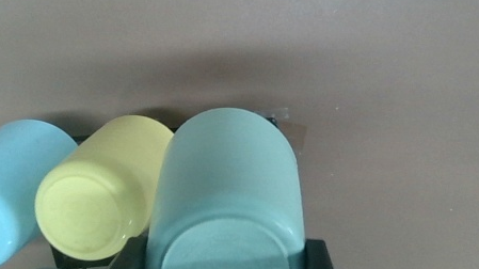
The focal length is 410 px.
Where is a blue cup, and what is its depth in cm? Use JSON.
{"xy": [226, 225], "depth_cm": 13.6}
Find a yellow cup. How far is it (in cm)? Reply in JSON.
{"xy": [96, 198], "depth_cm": 22.0}
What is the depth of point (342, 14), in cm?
34.8
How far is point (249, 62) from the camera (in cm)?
35.8
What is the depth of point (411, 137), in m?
0.374
